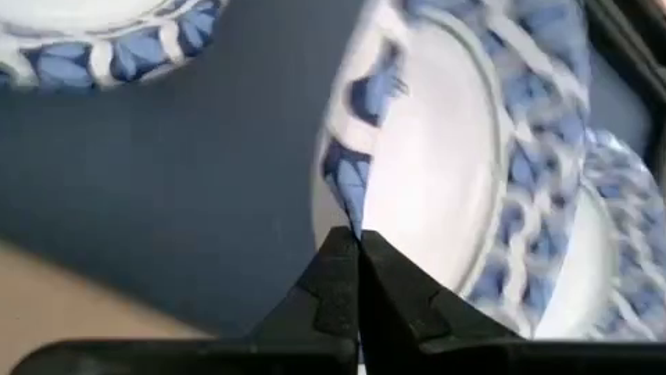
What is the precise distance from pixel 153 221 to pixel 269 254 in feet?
0.185

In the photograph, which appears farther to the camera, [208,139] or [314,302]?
[208,139]

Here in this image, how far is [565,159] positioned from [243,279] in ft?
0.614

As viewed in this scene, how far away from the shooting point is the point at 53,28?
15.5 centimetres

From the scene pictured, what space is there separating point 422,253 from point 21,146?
193 mm

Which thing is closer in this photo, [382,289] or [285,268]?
[382,289]

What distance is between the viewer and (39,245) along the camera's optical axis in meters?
0.164

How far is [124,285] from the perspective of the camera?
179mm

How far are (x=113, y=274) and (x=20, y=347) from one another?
50 mm

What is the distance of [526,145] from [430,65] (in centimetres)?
7.2

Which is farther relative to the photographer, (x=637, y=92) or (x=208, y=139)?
(x=637, y=92)

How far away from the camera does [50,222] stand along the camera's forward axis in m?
0.166

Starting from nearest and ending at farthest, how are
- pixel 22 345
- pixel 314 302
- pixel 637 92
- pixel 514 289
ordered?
pixel 314 302 → pixel 22 345 → pixel 514 289 → pixel 637 92

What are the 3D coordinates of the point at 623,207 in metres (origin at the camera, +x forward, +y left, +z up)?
(0.346, -0.219, -0.015)

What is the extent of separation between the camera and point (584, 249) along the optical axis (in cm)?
34.4

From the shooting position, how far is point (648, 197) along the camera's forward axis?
1.095ft

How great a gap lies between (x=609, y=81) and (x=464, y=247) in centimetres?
24.9

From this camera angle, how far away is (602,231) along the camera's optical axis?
1.159 ft

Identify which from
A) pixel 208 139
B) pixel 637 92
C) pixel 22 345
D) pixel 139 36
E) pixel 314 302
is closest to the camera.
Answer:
pixel 314 302

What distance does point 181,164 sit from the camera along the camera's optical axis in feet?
0.635

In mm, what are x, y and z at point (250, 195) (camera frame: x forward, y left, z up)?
(210, 39, -4)

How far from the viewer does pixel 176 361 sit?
33mm

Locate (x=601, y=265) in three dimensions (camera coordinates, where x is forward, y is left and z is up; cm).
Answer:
(35.2, -20.5, -6.0)
